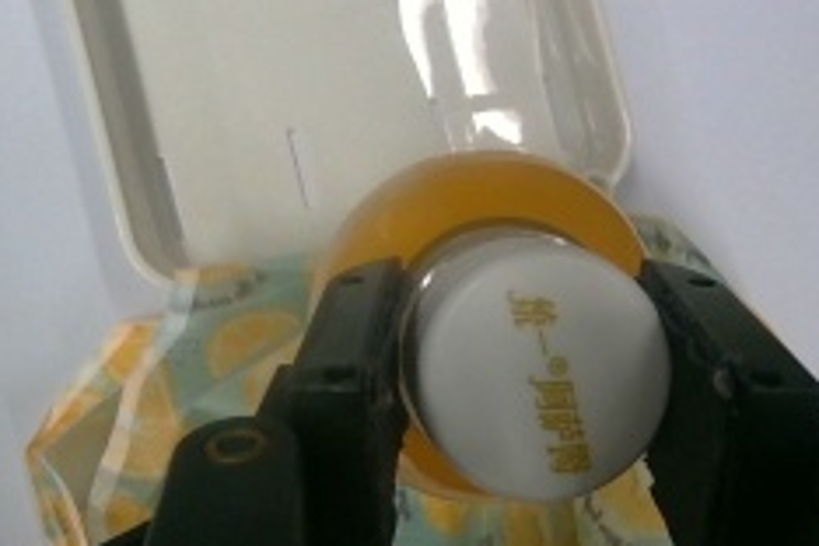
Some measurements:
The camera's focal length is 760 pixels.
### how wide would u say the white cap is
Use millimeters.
30

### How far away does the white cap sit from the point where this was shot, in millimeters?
88

